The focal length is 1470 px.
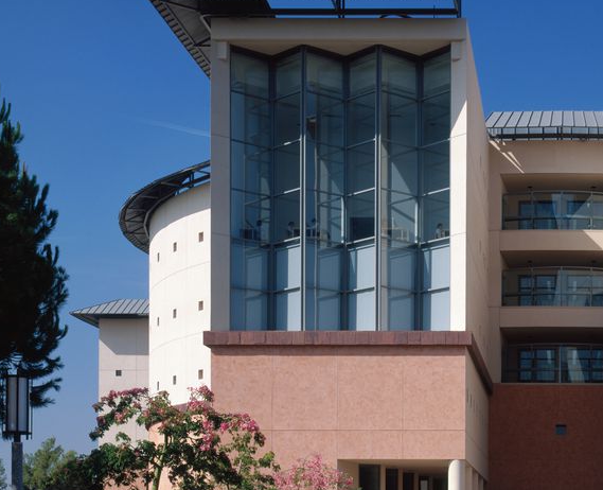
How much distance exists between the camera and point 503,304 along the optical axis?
62.8 metres

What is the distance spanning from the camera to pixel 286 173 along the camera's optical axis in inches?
1878

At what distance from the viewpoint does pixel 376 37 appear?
47.1 meters

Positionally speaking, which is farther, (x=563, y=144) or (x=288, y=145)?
(x=563, y=144)

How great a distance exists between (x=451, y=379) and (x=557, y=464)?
16.2 m

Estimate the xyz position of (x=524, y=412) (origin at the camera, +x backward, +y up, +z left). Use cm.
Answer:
(-6083, -691, -923)

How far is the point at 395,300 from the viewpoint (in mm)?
46955

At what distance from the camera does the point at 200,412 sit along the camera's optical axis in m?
42.0

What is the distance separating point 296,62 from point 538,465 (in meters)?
22.1

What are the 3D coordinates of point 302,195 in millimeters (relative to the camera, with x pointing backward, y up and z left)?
(-47116, 1583, -41)

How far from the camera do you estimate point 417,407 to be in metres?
46.1

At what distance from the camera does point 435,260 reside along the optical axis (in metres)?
47.0

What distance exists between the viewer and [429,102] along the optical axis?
47.5 m

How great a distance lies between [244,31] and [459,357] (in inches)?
491

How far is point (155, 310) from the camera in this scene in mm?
74224

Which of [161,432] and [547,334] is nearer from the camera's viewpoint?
[161,432]

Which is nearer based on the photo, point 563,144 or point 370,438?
point 370,438

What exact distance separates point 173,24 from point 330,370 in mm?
12668

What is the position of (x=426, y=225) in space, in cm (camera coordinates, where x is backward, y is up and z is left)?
(-4725, 63, -404)

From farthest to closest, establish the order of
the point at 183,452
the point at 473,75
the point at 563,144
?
the point at 563,144
the point at 473,75
the point at 183,452

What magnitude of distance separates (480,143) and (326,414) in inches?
559

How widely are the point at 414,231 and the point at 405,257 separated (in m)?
0.88

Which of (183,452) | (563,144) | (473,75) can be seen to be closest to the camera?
(183,452)
